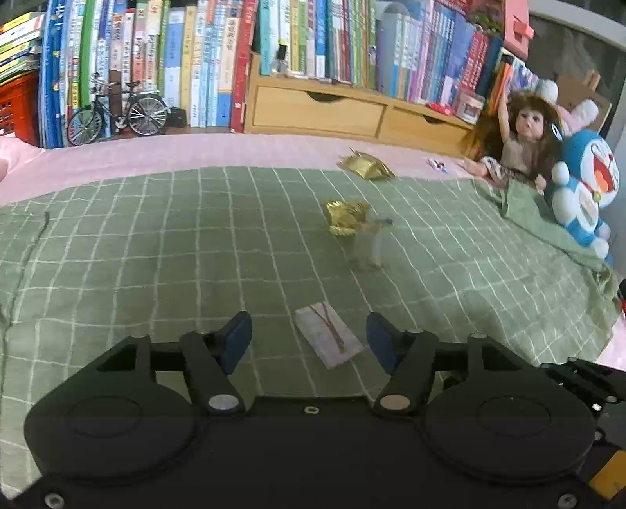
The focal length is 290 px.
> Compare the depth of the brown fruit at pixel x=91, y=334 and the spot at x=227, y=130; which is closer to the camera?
Not found
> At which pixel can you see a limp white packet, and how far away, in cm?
x=329, y=339, 18.1 cm
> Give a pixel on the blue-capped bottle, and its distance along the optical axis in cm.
Not found
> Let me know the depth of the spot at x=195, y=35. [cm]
33.7 cm
